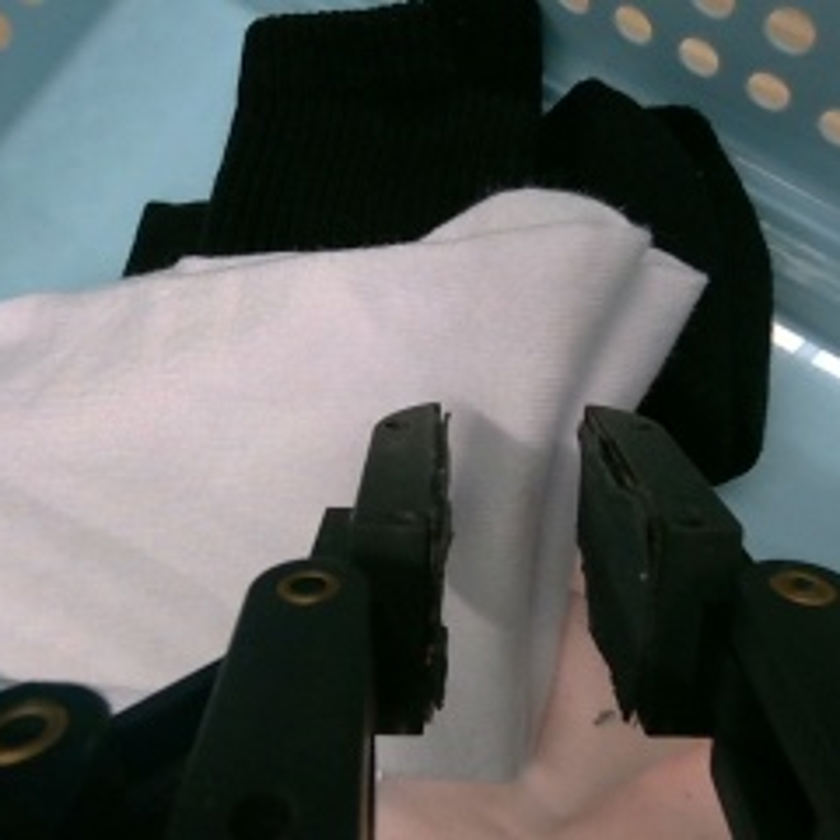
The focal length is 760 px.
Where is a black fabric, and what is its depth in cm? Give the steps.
Location: (635, 155)
Edge pixels: (598, 80), (758, 450)
Size in pixels = sqrt((758 - 598)**2 + (450 - 80)**2) = 403 px
Real size ~ 7.5 cm
Distance = focal length * real size / size in pixels = 760 * 7.5 / 403 = 14.1 cm
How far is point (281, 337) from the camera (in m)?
0.127
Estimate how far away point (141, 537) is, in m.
0.135
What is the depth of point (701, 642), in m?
0.074
